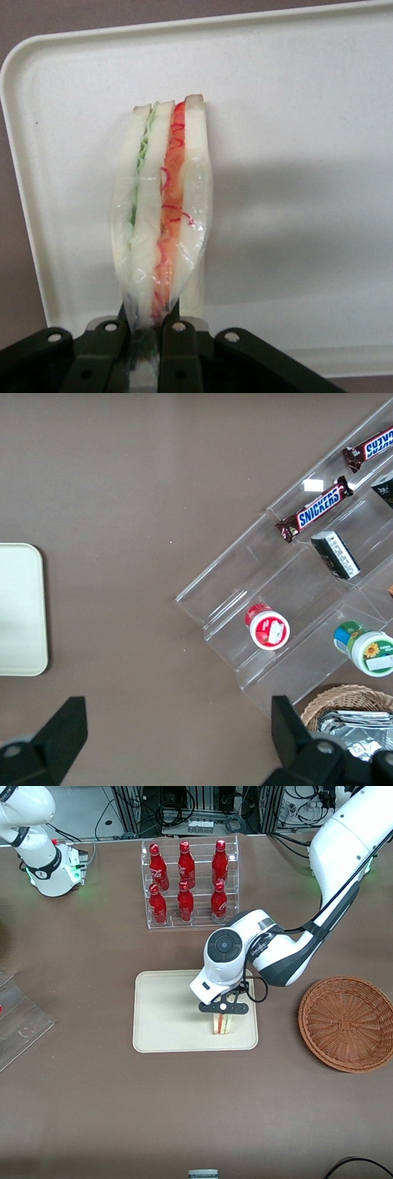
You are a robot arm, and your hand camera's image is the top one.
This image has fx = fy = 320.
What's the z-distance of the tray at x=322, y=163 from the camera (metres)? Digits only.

0.23

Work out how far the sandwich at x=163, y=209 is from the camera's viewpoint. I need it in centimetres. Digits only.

15

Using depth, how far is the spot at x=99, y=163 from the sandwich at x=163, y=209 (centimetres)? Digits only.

9

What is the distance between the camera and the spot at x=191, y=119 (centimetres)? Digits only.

18

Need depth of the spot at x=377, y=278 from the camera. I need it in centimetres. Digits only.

25

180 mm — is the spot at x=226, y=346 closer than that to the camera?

Yes

